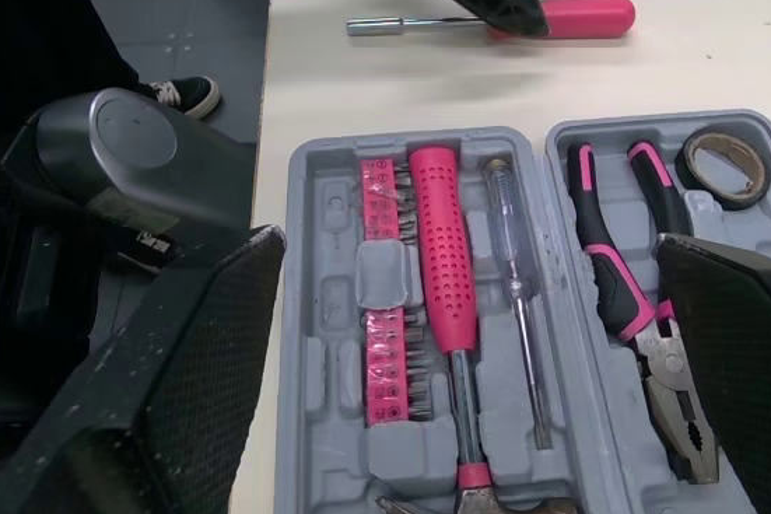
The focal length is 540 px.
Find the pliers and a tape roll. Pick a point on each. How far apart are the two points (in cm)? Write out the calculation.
Pliers: at (644, 324), depth ≈ 22.9 cm
Tape roll: at (708, 142), depth ≈ 28.2 cm
Difference in the image plane ≈ 10.0 cm
Depth difference = 28.2 - 22.9 = 5.3 cm
Distance = √(difference in the image plane² + depth difference²) = √(10.0² + 5.3²) = 11.3 cm
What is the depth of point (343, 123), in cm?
31.0
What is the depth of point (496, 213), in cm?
26.3
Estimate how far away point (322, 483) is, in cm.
21.0
